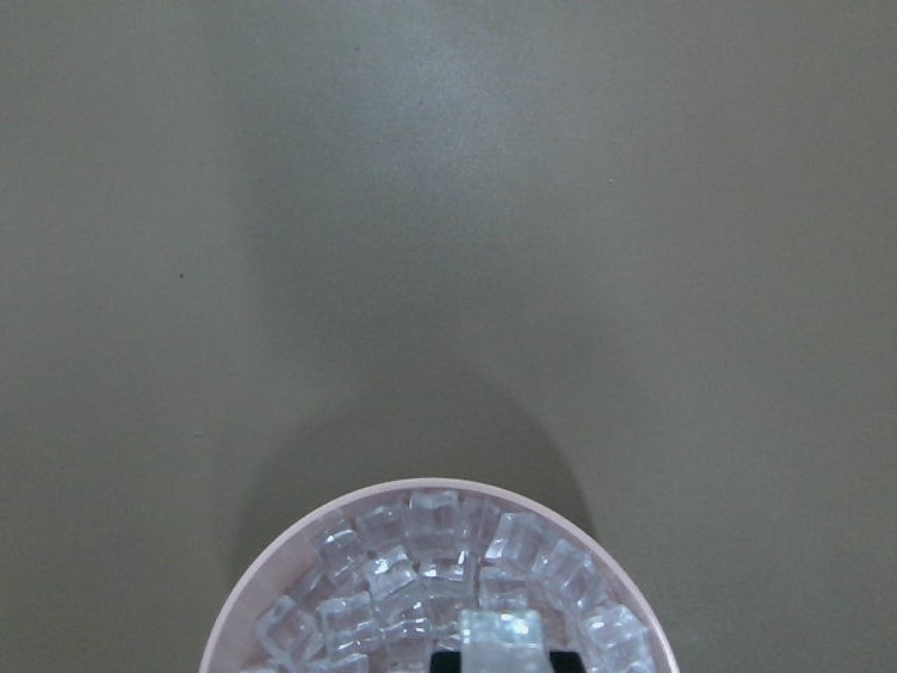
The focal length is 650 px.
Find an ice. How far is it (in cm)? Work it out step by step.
Position in the image: (435, 512)
Endpoints: (408, 524), (459, 524)
Span in pixels = 459 - 408 = 51 px
Real span ≈ 2.3 cm
Depth = focal length · real span / span in pixels = 650 · 2.3 / 51 = 29.3 cm
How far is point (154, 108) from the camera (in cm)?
40.5
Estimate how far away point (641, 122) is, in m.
0.377
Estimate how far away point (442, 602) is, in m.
0.303
